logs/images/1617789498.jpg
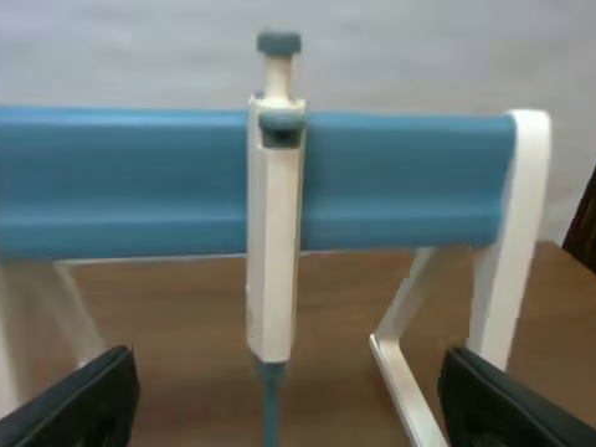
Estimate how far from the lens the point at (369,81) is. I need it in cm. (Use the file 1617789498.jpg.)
50.5 centimeters
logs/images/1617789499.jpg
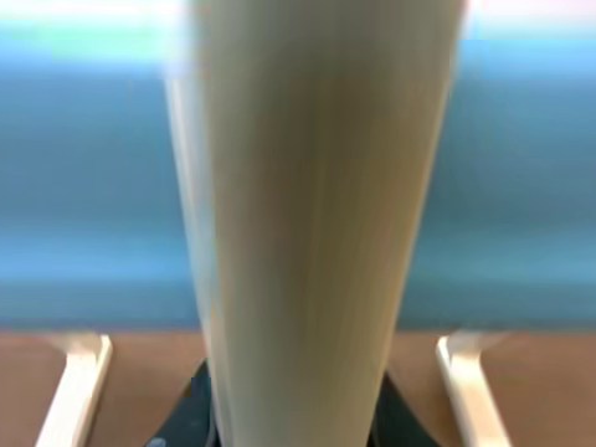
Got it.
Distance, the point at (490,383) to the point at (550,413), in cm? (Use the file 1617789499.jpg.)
4.2 centimeters
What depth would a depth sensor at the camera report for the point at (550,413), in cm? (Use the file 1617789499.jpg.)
29.7 centimeters
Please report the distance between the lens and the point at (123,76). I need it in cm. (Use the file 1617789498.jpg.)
41.5 centimeters
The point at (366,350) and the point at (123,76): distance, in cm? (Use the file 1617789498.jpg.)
38.8 centimeters
